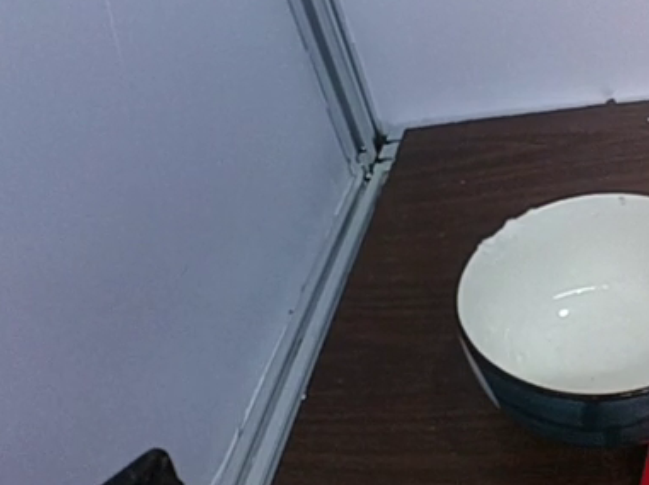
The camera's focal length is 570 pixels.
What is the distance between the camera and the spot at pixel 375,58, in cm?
48.2

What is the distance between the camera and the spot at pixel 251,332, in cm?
35.0

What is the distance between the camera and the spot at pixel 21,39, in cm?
21.4

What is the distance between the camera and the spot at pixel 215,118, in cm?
34.2

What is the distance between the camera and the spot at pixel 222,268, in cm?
33.5

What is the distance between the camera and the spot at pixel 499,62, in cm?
44.7

